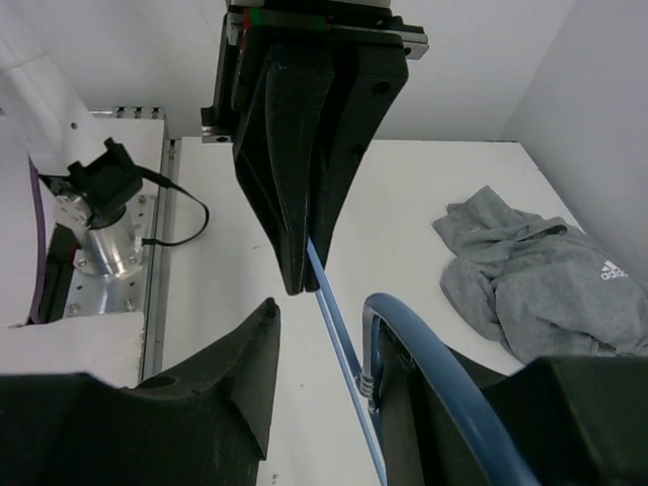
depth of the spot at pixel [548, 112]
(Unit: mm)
824 mm
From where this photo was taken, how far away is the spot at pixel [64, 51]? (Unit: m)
0.654 m
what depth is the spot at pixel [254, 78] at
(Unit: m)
0.151 m
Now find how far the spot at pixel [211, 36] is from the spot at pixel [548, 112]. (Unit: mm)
682 mm
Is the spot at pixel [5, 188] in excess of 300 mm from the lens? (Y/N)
Y
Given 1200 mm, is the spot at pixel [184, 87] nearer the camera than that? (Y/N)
Y
